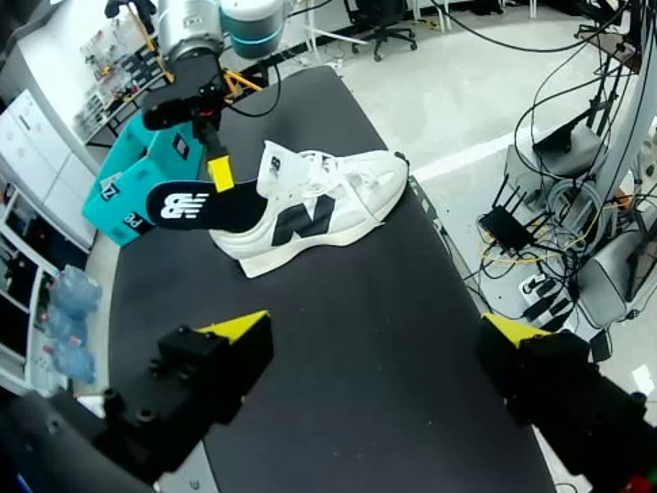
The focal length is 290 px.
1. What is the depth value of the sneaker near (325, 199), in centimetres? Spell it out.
Thirty-six centimetres
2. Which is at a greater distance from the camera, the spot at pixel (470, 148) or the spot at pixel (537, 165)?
The spot at pixel (470, 148)
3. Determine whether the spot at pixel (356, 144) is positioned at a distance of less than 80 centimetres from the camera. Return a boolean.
True
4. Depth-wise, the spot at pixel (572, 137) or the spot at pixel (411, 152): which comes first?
The spot at pixel (572, 137)
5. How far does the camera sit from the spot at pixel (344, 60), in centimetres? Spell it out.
Two hundred thirty-six centimetres
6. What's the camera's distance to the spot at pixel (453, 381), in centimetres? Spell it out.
Twenty-six centimetres
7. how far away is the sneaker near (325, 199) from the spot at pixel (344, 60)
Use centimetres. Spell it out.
Two hundred sixty-five centimetres
